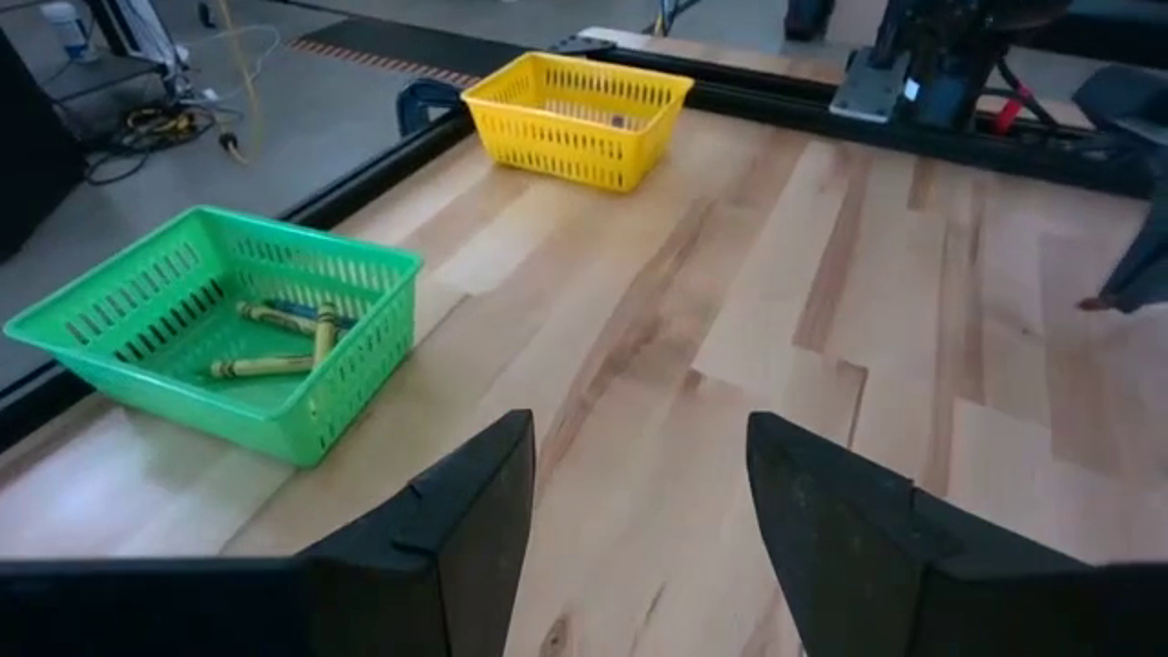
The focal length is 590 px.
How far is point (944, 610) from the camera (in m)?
0.056
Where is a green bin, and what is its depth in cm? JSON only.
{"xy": [219, 347], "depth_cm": 32.7}
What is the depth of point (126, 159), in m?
2.219
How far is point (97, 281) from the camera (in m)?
0.286
